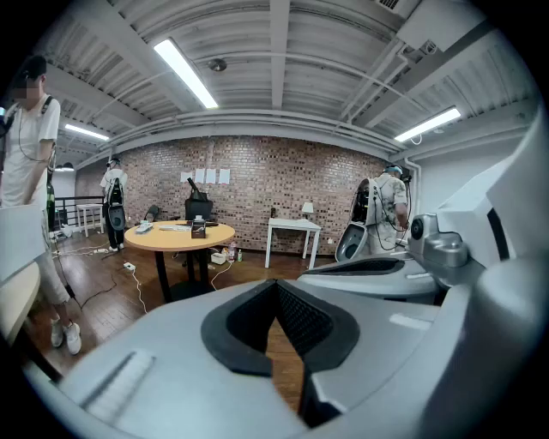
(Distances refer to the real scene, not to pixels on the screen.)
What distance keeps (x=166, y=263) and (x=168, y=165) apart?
218.1 centimetres

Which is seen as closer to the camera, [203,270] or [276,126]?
[203,270]

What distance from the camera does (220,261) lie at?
1956mm

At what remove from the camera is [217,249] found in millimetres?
2569

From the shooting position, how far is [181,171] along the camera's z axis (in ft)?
7.825

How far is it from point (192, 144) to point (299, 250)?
128.10 inches

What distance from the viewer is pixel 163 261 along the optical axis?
0.943 metres

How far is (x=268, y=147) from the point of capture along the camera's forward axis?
7.777ft

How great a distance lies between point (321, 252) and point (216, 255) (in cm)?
205.0

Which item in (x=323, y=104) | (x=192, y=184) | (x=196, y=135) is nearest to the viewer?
(x=192, y=184)

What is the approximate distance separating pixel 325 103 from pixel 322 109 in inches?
7.46

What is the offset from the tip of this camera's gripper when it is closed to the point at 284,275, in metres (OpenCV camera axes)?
(0.147, 0.835, 1.757)

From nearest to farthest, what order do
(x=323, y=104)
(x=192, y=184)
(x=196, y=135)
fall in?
(x=192, y=184), (x=323, y=104), (x=196, y=135)

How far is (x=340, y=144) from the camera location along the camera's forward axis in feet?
7.761

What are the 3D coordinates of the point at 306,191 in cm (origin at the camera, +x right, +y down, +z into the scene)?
(63.7, -51.0, 247.0)

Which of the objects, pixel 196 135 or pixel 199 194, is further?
pixel 196 135

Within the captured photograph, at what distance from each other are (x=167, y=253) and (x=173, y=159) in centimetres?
203.1

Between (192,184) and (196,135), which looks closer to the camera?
(192,184)

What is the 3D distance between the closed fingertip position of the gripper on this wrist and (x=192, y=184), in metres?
1.565

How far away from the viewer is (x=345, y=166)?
242.3 centimetres

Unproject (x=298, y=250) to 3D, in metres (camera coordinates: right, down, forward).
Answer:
(0.492, 0.687, 2.590)

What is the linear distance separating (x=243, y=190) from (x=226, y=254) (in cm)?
123.4

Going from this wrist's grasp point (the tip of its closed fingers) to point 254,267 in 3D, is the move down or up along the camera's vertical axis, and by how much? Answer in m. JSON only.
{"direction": "down", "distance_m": 0.764}

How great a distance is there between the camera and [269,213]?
251.1 cm

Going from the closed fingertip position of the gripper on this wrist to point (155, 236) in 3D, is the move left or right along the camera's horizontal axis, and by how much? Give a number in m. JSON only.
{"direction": "left", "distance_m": 0.887}

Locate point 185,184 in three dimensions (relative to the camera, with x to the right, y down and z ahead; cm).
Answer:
(-190.0, -70.5, 242.4)

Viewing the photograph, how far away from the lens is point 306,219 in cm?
250.8
